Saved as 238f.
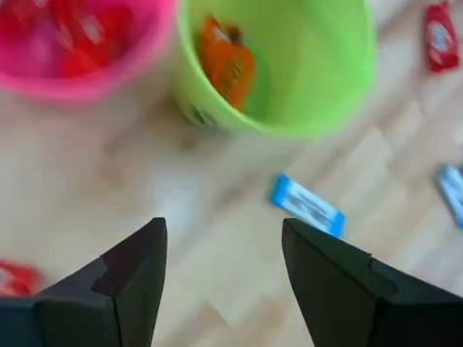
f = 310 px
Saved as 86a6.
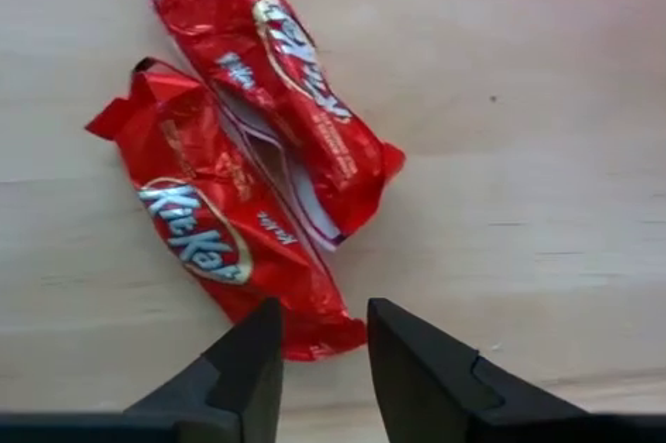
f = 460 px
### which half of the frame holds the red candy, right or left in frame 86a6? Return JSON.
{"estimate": "left"}

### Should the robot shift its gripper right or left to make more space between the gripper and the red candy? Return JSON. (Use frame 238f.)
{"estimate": "left"}

